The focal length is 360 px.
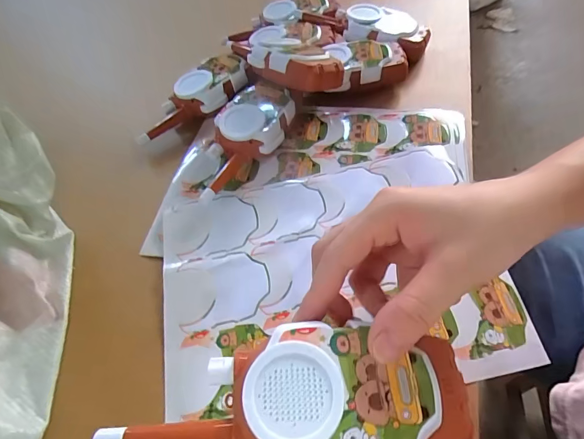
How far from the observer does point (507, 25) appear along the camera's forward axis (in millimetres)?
1228

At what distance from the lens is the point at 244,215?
1.053ft

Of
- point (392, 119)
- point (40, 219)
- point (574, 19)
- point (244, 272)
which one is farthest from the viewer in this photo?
point (574, 19)

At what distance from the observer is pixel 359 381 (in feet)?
0.544

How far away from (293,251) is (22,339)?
0.693 ft

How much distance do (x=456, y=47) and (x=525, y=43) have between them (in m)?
0.972

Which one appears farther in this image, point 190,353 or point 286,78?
point 286,78

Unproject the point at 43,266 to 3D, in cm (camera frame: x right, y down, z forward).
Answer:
(-21.1, 4.0, 30.9)

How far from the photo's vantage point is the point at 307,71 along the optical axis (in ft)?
1.108

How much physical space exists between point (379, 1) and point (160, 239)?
0.526m

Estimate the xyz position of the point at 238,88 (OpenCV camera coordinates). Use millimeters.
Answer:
(-61, -148, 411)

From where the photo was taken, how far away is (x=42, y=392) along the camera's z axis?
9.80 inches

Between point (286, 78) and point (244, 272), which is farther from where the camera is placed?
point (286, 78)

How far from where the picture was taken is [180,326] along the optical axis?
0.269 meters

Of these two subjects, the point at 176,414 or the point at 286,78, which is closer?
the point at 176,414

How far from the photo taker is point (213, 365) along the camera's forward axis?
0.587 feet

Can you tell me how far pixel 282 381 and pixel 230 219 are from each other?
178mm

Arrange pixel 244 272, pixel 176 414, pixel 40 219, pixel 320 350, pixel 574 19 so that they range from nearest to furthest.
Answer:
pixel 320 350 < pixel 176 414 < pixel 244 272 < pixel 40 219 < pixel 574 19

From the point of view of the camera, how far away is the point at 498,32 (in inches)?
47.45

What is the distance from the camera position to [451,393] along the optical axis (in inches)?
6.65

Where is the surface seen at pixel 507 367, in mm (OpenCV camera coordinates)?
(142, 97, 240)

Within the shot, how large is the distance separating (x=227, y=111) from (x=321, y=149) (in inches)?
3.98

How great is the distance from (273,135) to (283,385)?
0.789 feet
